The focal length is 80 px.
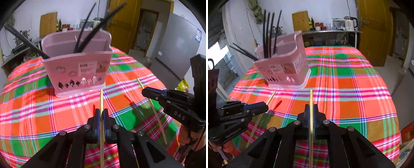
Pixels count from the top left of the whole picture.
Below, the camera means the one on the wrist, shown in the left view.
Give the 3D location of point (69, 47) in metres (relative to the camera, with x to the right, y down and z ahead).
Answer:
(-0.070, -0.091, 0.142)

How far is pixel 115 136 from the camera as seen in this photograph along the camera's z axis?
7.0cm

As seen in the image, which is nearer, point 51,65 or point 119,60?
point 51,65

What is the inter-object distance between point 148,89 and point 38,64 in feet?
1.437

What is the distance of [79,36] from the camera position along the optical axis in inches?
5.29

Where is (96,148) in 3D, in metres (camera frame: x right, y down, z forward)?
(-0.012, 0.109, 0.122)

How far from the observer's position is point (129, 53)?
7.637 feet

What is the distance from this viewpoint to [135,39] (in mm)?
2572

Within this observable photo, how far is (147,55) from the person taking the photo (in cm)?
239.1

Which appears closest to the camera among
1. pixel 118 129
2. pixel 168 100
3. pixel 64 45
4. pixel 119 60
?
pixel 118 129

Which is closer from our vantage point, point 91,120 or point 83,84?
point 91,120

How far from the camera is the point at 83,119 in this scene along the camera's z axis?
0.516 ft

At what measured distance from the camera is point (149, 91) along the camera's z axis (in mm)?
141

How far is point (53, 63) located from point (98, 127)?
125mm

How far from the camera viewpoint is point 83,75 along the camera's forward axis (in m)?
0.168

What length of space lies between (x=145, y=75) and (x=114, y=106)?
0.688 ft

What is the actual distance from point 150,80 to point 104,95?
209mm
